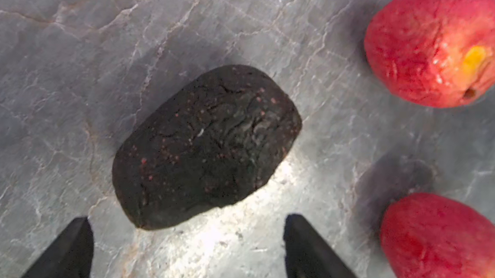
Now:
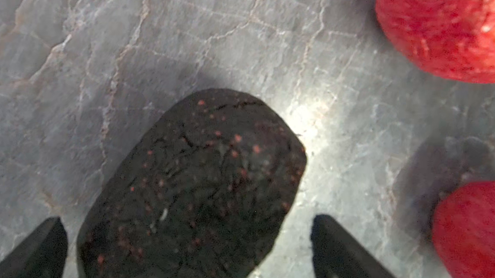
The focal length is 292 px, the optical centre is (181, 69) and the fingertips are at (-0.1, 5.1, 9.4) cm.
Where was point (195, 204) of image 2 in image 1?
[224, 129]
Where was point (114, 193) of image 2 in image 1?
[159, 118]
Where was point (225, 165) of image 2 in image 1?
[250, 106]
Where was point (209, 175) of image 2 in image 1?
[238, 111]
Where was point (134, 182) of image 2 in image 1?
[178, 111]
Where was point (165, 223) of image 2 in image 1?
[200, 139]
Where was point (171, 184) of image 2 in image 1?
[210, 113]
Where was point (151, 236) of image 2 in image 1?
[188, 147]
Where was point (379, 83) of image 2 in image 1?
[358, 100]
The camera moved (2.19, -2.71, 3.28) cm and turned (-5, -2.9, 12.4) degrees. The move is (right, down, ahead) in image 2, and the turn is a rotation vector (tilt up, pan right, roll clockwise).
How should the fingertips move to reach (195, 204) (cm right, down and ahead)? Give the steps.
Same point in image 1: (224, 129)
Lens distortion: small
Without the rotation = (224, 129) rotated by (5, 2.9, -12.4) degrees = (248, 91)
Shift in y = 91 - 204 = -113 px
Pixels from centre = 91 - 69 = 22 px
Depth = (focal length × move down - pixels from centre × move ahead) / shift = (292 × (-2.71) - 22 × 3.28) / (-113) = (-791.32 - 72.16) / (-113) = -863.48 / (-113) = 7.6 cm
Right of the camera ≈ 0.4 cm
Down from the camera ≈ 3.3 cm
From the fingertips = (right, down, depth) - fingertips = (0.4, 3.3, 7.6) - (-0.1, 5.1, 9.4) = (0.5, -1.8, -1.8) cm
Would closing now pinch that exact spot? no
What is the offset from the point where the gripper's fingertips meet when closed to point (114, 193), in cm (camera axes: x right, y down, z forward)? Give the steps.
Same point in image 1: (159, 118)
Lens distortion: small
Without the rotation = (159, 118) rotated by (5, 2.9, -12.4) degrees = (182, 94)
Shift in y = 94 - 193 = -99 px
Pixels from centre = 94 - 69 = 25 px
Depth = (focal length × move down - pixels from centre × move ahead) / shift = (292 × (-2.71) - 25 × 3.28) / (-99) = (-791.32 - 82) / (-99) = -873.32 / (-99) = 8.8 cm
Right of the camera ≈ -2.0 cm
Down from the camera ≈ 3.5 cm
From the fingertips = (right, down, depth) - fingertips = (-2.0, 3.5, 8.8) - (-0.1, 5.1, 9.4) = (-1.9, -1.6, -0.6) cm
Would closing now pinch that exact spot? maybe
